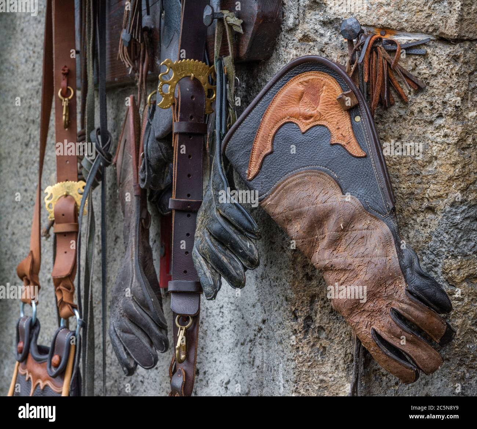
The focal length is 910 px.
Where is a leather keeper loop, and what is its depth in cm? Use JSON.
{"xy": [189, 128], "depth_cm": 117.0}
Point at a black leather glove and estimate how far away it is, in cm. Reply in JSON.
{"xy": [222, 219], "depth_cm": 109.4}
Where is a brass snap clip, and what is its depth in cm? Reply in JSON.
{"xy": [181, 340], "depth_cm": 115.7}
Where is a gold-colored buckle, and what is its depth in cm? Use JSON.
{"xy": [184, 72], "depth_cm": 116.1}
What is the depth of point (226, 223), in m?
1.09
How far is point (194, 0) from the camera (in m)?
1.17
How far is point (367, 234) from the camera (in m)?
1.03
